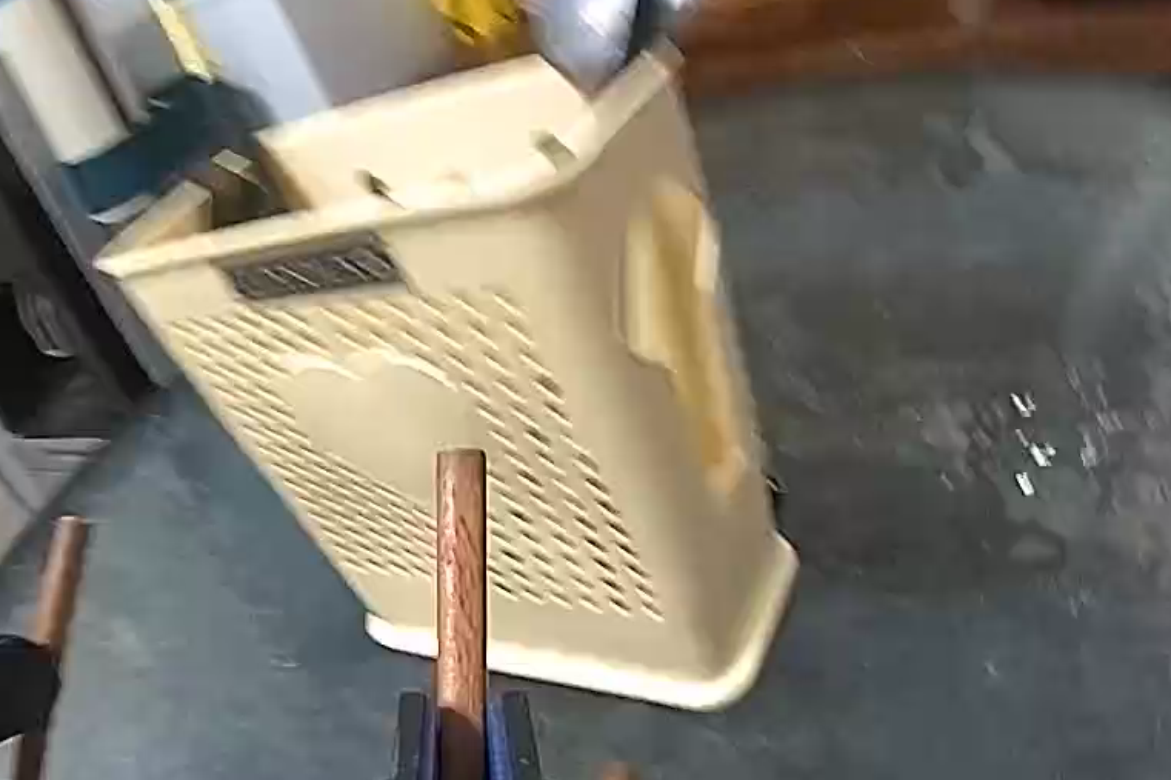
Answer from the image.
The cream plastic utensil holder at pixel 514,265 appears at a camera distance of 0.17 m.
